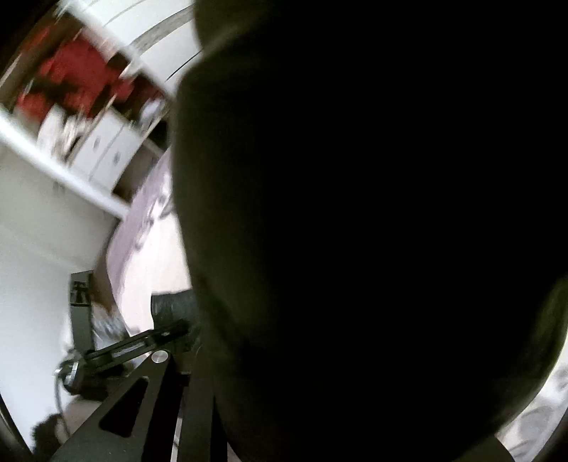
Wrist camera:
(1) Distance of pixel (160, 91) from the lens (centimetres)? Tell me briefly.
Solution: Maybe 111.6 cm.
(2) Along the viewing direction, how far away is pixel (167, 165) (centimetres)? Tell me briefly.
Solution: The depth is 69.6 cm.
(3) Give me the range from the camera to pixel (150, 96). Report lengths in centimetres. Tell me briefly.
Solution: Pixel (150, 96) sits about 110.7 cm away.
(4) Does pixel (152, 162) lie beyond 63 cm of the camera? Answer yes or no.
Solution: yes
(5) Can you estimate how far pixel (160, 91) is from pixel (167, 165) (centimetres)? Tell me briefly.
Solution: Roughly 102.3 cm in a straight line.
